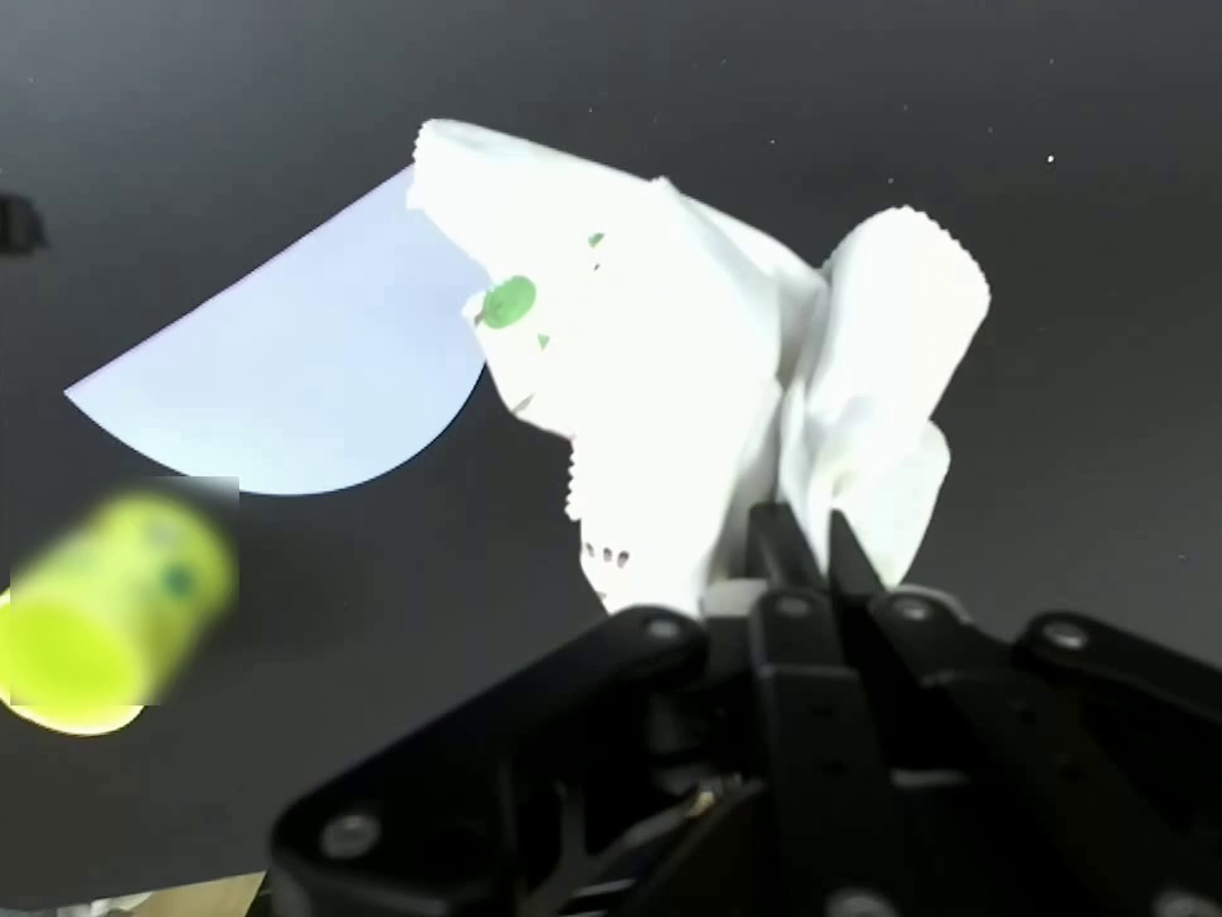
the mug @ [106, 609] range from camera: 450 mm
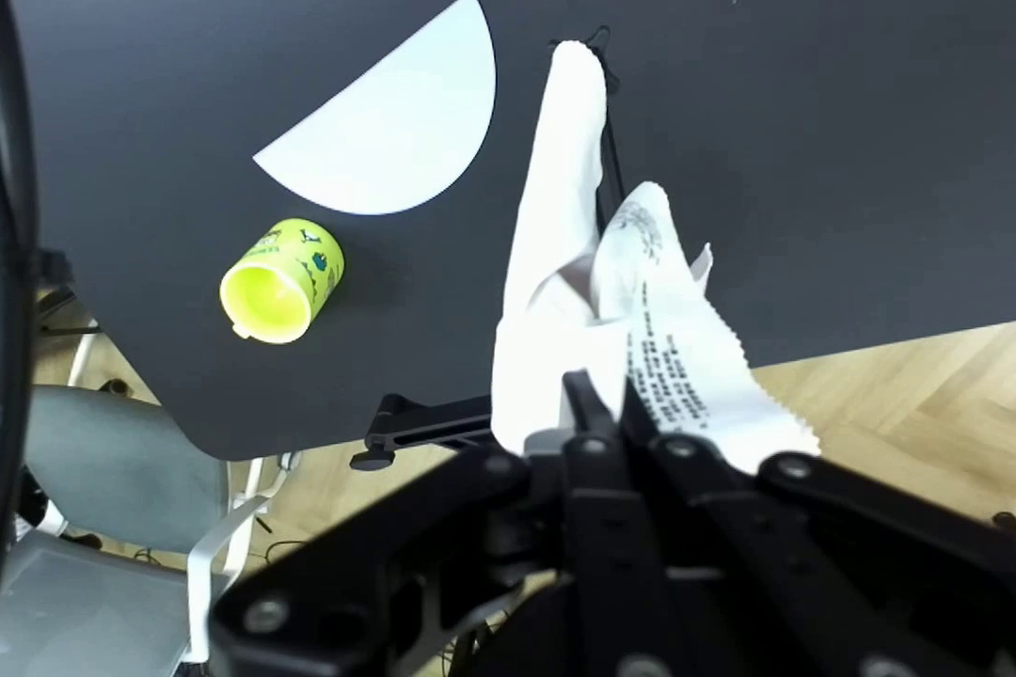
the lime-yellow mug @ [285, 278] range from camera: 617 mm
